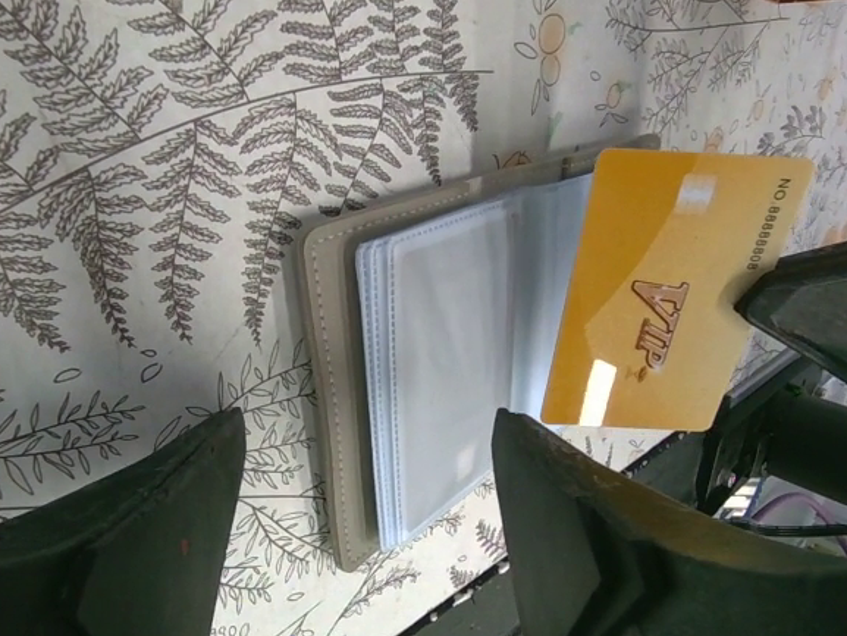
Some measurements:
**Question:** Someone facing the camera is told to glance toward the card at pixel (671, 290). With 12 o'clock straight ahead, should they glance nearer 3 o'clock or 9 o'clock?
**Answer:** 9 o'clock.

**Question:** Going to the card at pixel (671, 290) and then back again, does the gripper move leftward first, in the camera's view?
**Answer:** No.

